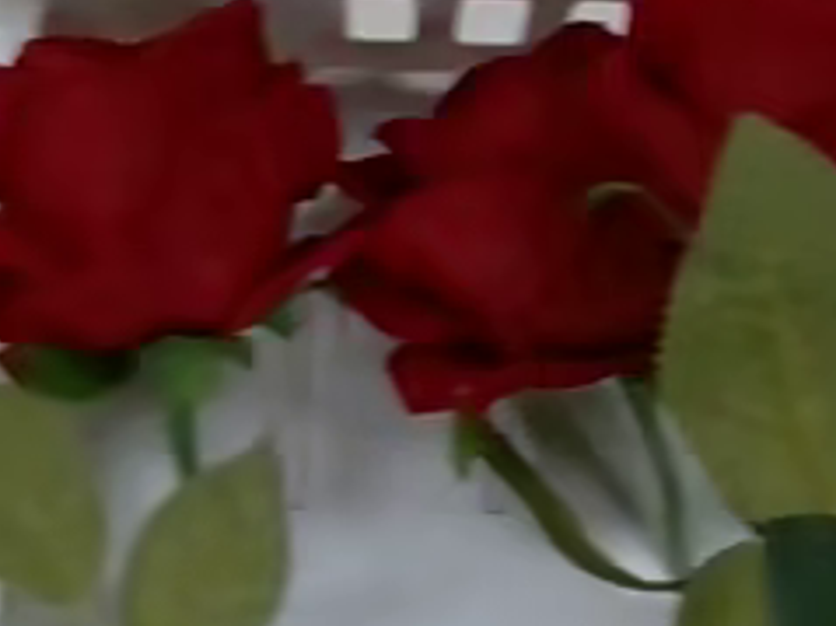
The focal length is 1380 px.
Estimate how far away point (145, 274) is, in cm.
24.0
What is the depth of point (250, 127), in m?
0.24
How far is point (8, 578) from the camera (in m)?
0.23
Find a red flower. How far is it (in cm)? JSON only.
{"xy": [183, 180], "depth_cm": 24.0}
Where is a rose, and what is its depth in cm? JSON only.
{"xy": [487, 243], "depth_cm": 26.1}
